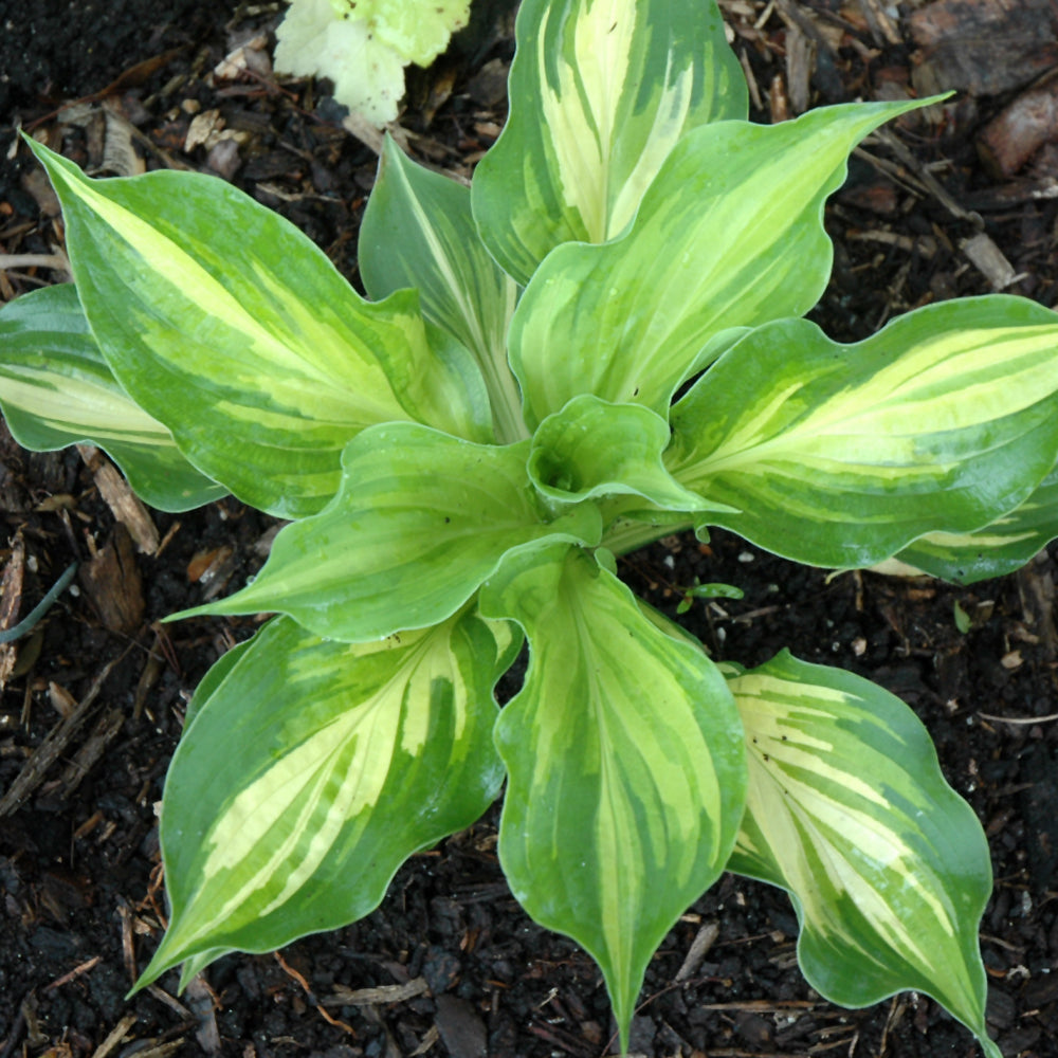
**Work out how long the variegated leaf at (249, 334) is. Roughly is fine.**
Roughly 12 cm

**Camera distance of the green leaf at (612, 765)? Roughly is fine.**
Roughly 35 cm

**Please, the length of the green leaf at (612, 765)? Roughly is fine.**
Roughly 11 cm

